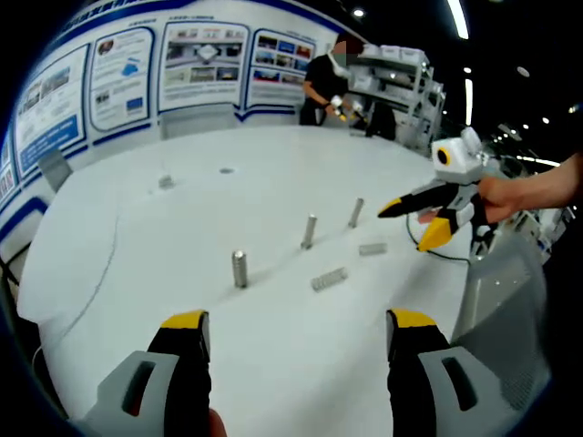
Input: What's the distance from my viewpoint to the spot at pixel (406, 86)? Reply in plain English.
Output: About 8.5 feet.
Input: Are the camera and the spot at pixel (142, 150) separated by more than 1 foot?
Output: Yes
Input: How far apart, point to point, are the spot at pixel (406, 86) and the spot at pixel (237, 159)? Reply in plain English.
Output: Around 13.0 feet, point to point.
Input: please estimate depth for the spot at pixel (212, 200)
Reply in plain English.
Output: 1.2 feet.
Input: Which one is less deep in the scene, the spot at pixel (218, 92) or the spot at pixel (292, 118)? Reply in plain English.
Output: It's the spot at pixel (218, 92).
